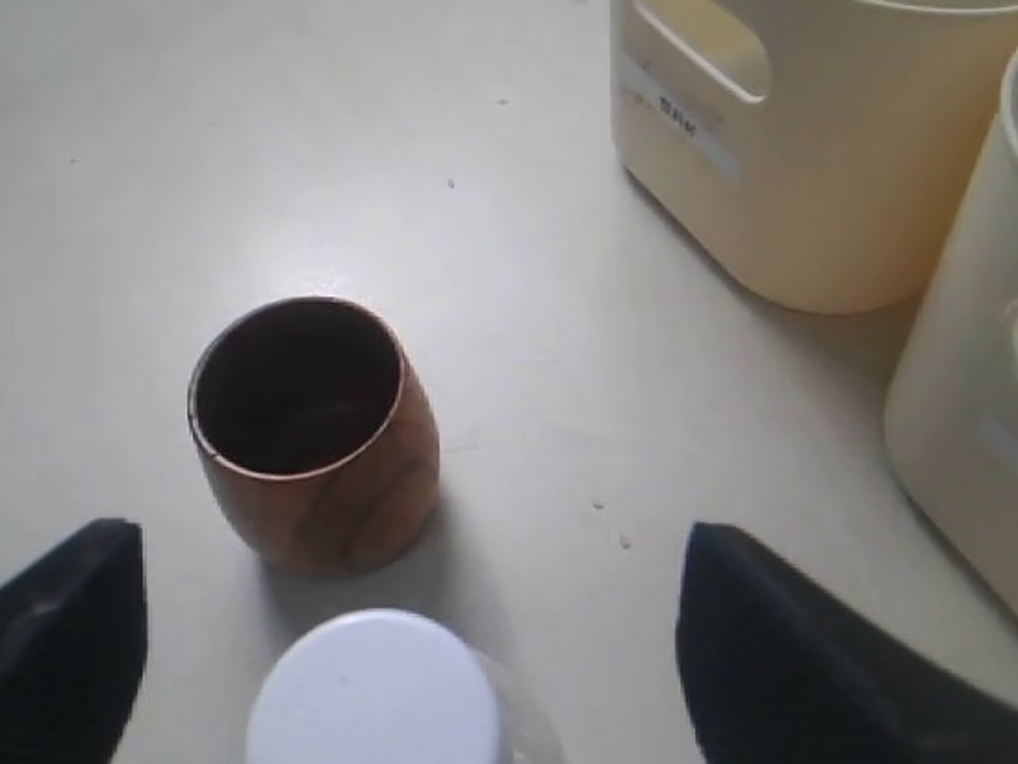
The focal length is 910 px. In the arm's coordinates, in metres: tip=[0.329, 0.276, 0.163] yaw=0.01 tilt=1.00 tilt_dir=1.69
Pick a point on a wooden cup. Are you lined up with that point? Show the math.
Wooden cup: at (306, 407)
Spot straight below the gripper: (441, 645)
Gap right in the picture ≈ -0.061 m
Gap up in the picture ≈ 0.122 m
Picture right, in the arm's axes = (cos(yaw), sin(yaw)) = (cos(0.01), sin(0.01)) = (1.000, 0.010)
Picture up, in the arm's axes = (-sin(yaw), cos(yaw)) = (-0.010, 1.000)
Move = gap right * picture right + gap up * picture up = -0.061 * (1.000, 0.010) + 0.122 * (-0.010, 1.000) = (-0.062, 0.121) m
Goal = tip + move = (0.329, 0.276) + (-0.062, 0.121) = (0.267, 0.397) m
Distance to move = sqrt((-0.062)^2 + 0.121^2) = 0.136 m
Lined up (within 0.02 m)? 0.136 >= 0.02, so no
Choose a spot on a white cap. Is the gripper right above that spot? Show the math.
White cap: at (377, 727)
Spot straight below the gripper: (441, 645)
Gap right in the picture ≈ -0.009 m
Gap up in the picture ≈ -0.012 m
Picture right, in the arm's axes = (cos(yaw), sin(yaw)) = (cos(0.01), sin(0.01)) = (1.000, 0.010)
Picture up, in the arm's axes = (-sin(yaw), cos(yaw)) = (-0.010, 1.000)
Move = gap right * picture right + gap up * picture up = -0.009 * (1.000, 0.010) + (-0.012) * (-0.010, 1.000) = (-0.009, -0.012) m
Goal = tip + move = (0.329, 0.276) + (-0.009, -0.012) = (0.320, 0.264) m
Distance to move = sqrt((-0.009)^2 + (-0.012)^2) = 0.015 m
Lined up (within 0.02 m)? 0.015 < 0.02, so yes
